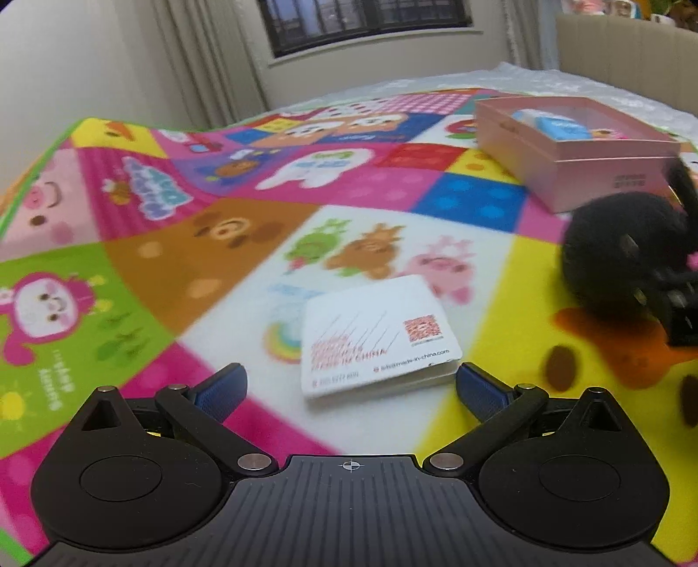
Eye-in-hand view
Query: If the white booklet seen at x=374, y=332 got shoved away from the plush seen at x=623, y=252, would it move to the right from the camera's view?
Result: no
Query: If the white booklet seen at x=374, y=332 and the plush seen at x=623, y=252 were packed into a tray keeping their left-to-right order from the photo, which end would the white booklet seen at x=374, y=332 go in, right or left?
Result: left
